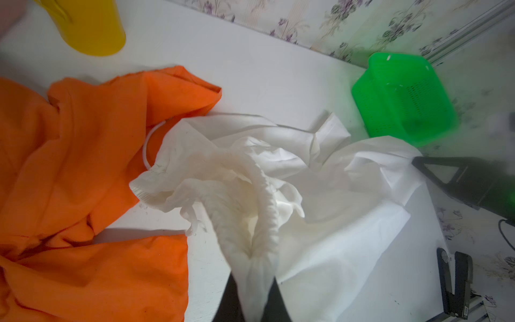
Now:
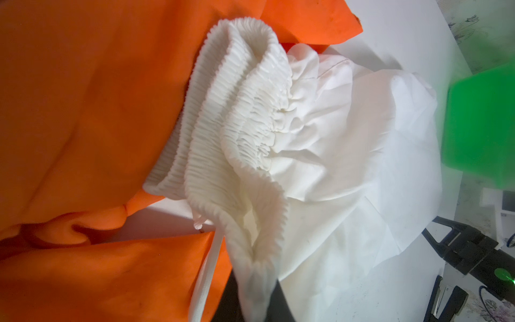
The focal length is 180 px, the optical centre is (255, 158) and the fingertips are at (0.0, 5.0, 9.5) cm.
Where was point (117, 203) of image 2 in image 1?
[83, 224]
